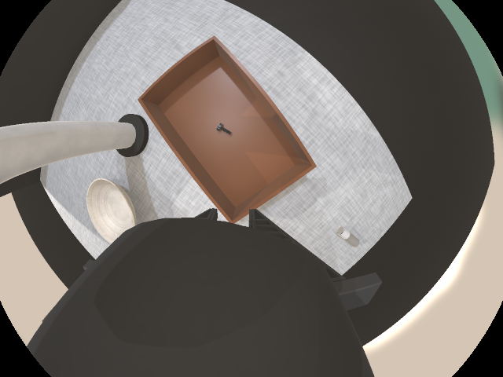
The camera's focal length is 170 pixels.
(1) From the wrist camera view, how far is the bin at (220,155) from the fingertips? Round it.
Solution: About 21 cm
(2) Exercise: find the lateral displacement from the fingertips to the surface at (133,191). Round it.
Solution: Left: 25 cm
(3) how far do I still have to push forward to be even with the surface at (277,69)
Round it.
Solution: About 22 cm
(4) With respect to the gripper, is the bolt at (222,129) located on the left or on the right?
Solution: Left
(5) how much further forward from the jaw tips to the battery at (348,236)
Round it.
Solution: About 18 cm
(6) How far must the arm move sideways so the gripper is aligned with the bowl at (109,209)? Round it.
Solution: Left: 35 cm
